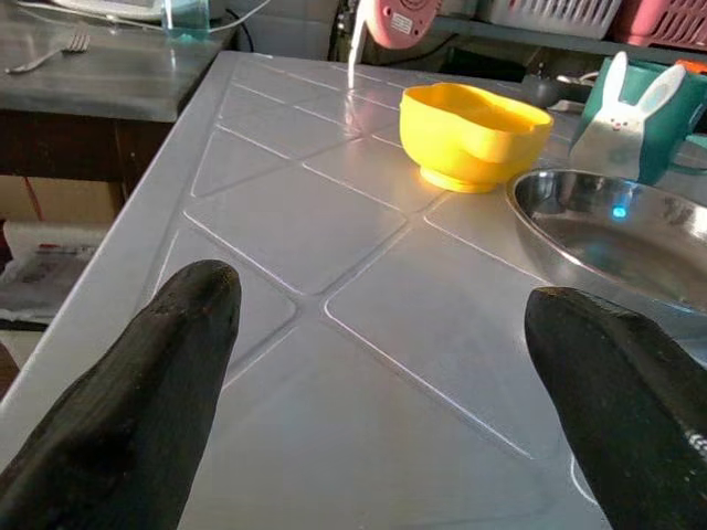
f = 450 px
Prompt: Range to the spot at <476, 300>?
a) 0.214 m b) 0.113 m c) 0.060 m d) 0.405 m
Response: a)

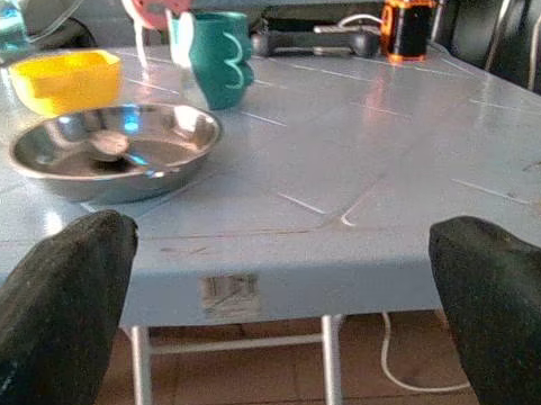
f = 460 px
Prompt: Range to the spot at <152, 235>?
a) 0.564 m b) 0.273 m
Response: b)

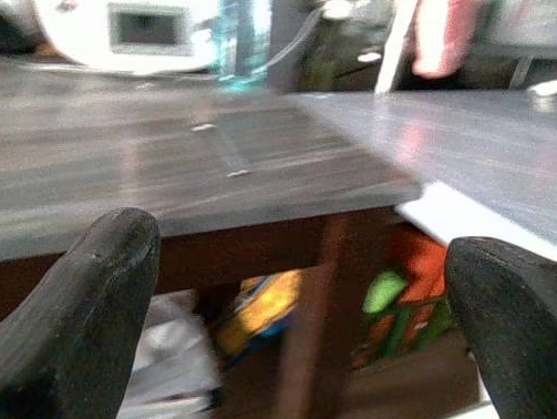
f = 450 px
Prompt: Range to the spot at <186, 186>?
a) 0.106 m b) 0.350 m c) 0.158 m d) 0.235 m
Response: b)

